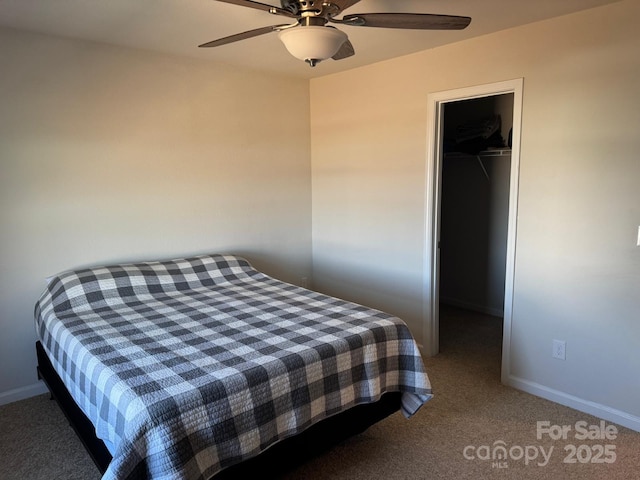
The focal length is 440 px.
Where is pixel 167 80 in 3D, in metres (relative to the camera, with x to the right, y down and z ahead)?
(-1.11, -1.16, 3.23)

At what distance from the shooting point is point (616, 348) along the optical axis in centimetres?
248

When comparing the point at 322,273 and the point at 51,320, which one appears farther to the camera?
the point at 322,273

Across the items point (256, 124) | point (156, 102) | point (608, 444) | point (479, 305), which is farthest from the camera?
point (479, 305)

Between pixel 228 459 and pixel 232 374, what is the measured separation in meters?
0.31

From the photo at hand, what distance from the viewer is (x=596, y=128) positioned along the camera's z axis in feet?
7.99

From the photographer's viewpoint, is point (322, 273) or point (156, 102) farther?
point (322, 273)

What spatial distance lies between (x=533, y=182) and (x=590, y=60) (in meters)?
0.72

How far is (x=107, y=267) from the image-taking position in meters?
2.93

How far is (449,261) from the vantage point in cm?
474

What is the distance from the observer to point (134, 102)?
309 cm

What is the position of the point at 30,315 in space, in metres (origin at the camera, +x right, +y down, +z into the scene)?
(-1.87, 0.49, 2.86)

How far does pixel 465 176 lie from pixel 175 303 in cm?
311

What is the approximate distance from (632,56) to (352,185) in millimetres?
2105

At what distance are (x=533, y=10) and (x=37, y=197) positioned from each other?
3102 mm

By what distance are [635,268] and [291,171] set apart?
2698mm

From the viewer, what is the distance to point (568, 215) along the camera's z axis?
2.59 metres

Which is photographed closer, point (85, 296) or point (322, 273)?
point (85, 296)

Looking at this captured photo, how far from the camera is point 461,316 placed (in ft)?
14.4

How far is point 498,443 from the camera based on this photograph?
7.72 feet

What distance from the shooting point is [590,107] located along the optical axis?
245 centimetres

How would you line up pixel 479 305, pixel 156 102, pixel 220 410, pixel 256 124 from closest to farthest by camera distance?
pixel 220 410
pixel 156 102
pixel 256 124
pixel 479 305

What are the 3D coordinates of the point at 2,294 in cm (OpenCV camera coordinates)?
(-196, 34, 273)
